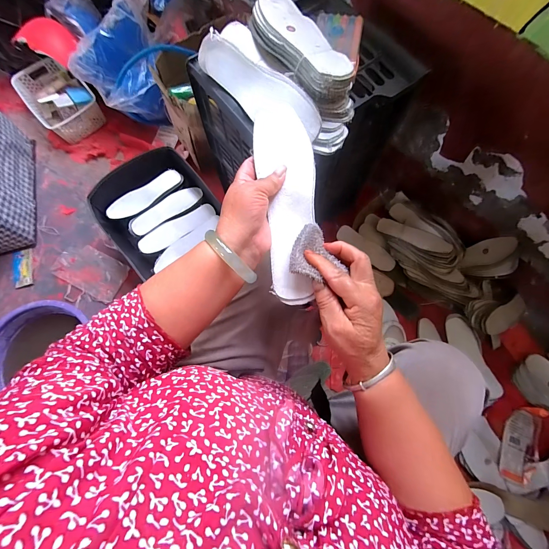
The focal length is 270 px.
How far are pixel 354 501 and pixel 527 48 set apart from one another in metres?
0.720

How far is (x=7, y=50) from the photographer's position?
3.053 feet

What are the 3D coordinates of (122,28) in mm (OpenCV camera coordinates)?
(-422, -684, 757)

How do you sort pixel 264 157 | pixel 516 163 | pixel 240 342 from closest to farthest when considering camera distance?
pixel 264 157 < pixel 240 342 < pixel 516 163

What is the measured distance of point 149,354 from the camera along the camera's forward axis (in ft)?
0.912

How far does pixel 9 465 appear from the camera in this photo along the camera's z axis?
0.463 ft

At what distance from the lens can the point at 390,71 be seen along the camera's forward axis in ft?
1.617

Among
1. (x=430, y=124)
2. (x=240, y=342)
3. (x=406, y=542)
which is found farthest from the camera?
(x=430, y=124)

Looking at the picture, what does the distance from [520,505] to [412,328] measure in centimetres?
48.5

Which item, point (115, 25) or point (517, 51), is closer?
point (517, 51)

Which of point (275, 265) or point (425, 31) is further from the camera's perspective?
point (425, 31)

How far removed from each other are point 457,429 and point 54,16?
5.062 feet

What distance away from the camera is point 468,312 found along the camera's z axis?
762 mm

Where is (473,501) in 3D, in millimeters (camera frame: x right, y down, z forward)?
(190, 218, 260)

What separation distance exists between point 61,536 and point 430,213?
99.8cm

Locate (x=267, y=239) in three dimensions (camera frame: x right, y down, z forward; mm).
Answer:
(-8, -39, 310)

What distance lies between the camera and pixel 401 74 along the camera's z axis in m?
0.484

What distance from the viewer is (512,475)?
2.301 ft

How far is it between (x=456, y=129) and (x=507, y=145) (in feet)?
0.370

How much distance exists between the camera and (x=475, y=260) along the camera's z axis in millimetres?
821

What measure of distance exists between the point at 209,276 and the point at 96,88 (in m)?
0.984

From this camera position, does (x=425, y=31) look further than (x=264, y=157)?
Yes

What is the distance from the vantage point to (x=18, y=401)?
19.1 cm
